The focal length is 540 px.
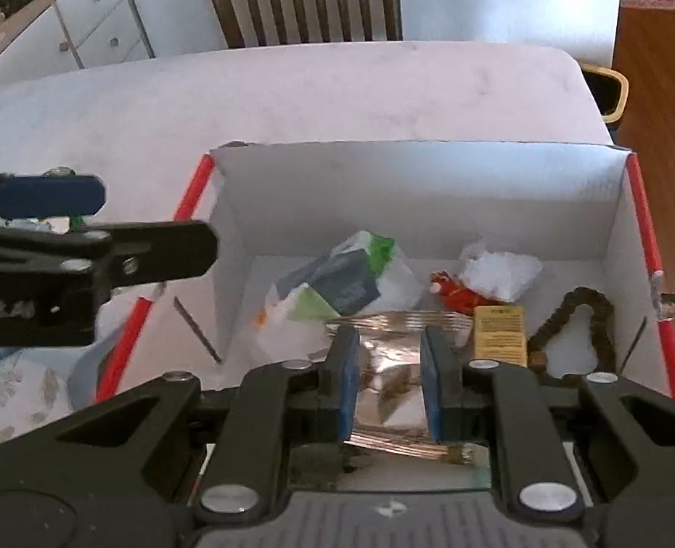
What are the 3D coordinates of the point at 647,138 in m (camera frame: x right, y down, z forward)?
(0.940, -0.398, 1.426)

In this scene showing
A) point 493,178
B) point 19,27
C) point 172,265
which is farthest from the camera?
point 19,27

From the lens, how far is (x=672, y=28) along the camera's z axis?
1757 millimetres

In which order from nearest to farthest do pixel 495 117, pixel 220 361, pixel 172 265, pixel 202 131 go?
pixel 172 265, pixel 220 361, pixel 495 117, pixel 202 131

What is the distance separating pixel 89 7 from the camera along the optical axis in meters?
1.09

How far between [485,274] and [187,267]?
0.726ft

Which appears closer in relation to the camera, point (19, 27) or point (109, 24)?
point (19, 27)

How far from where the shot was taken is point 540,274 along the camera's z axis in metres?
0.37

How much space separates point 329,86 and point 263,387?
0.52 metres

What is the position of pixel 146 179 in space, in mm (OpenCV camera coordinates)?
(-193, -90, 518)

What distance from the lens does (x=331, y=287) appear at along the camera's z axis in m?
0.34

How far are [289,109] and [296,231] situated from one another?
20.4cm

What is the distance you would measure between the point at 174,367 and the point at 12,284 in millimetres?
220

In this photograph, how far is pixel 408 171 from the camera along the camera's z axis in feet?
1.09

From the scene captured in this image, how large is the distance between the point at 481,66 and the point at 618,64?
1.51 meters

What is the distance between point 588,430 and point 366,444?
0.743ft

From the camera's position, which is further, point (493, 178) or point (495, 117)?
point (495, 117)

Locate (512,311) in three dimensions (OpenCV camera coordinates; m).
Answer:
(0.106, 0.024, 0.321)

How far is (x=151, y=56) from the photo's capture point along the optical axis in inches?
54.84

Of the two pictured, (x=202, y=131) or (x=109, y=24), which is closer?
(x=202, y=131)

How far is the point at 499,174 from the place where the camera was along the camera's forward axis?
12.60 inches

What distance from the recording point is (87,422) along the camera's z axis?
0.08 metres

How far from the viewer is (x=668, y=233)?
3.982ft
